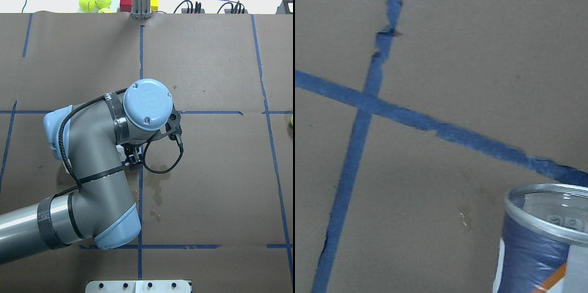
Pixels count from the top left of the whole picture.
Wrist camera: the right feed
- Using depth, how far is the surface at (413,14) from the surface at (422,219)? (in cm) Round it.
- Around 12 cm, point to point.
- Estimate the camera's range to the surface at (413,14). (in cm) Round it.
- Depth: 27 cm.
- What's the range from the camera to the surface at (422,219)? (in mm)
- Estimated at 280 mm.
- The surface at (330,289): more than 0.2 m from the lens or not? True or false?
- true
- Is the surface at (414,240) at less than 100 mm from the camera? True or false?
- false
